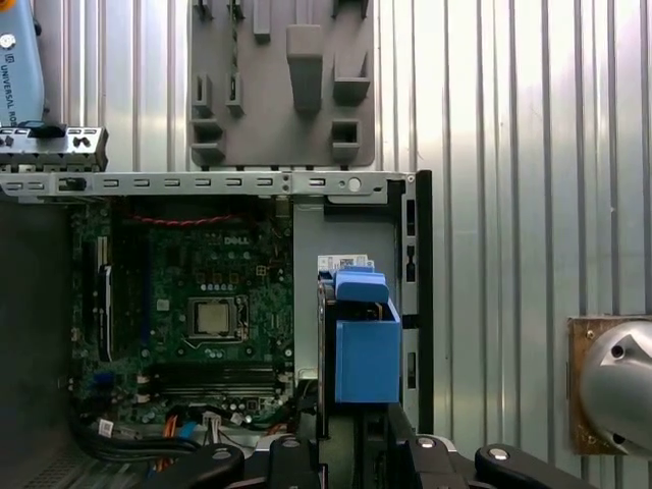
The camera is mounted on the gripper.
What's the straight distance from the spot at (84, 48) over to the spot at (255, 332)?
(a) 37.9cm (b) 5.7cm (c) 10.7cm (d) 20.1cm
a
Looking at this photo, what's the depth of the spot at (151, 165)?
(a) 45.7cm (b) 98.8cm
a
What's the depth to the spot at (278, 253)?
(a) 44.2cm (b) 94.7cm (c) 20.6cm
a
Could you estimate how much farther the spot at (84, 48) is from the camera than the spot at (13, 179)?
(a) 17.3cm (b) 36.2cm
a
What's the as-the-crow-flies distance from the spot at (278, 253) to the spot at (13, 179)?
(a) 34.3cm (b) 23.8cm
b
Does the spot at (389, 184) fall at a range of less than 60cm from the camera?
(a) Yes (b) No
a
